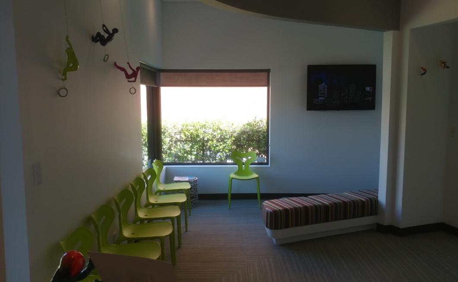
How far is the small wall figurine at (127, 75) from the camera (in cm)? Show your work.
Endpoints: (114, 66), (140, 66)
True size: about 26.6 cm
Size in the image = 140 - 114 = 26 px
Focal length: about 340 px
Depth = focal length * true size / size in the image = 340 * 26.6 / 26 = 347.8 cm
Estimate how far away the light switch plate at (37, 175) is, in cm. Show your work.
Endpoints: (36, 162), (38, 185)
True size: about 13.4 cm
Size in the image = sqrt((38 - 36)^2 + (185 - 162)^2) = 23 px
Depth = focal length * true size / size in the image = 340 * 13.4 / 23 = 198.1 cm
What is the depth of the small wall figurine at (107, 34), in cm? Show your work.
Endpoints: (115, 27), (100, 44)
True size: about 19.7 cm
Size in the image = sqrt((115 - 100)^2 + (44 - 27)^2) = 23 px
Depth = focal length * true size / size in the image = 340 * 19.7 / 23 = 291.2 cm
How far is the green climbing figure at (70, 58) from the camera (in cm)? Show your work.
Endpoints: (68, 35), (64, 81)
True size: about 30.8 cm
Size in the image = sqrt((68 - 64)^2 + (81 - 35)^2) = 46 px
Depth = focal length * true size / size in the image = 340 * 30.8 / 46 = 227.7 cm
